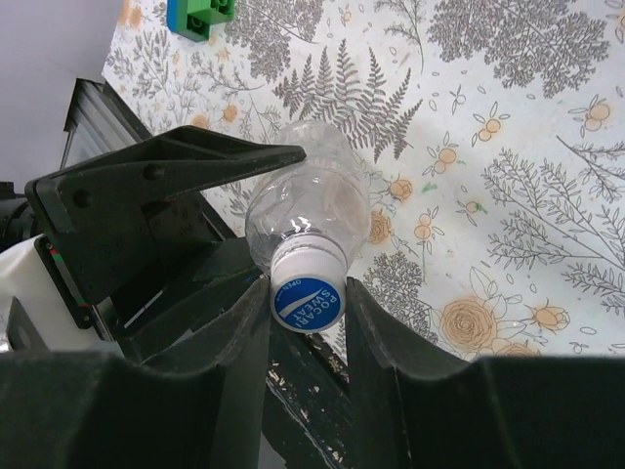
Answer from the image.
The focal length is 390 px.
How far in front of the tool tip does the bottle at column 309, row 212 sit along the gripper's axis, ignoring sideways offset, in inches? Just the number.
1.4
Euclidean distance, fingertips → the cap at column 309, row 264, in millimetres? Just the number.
16
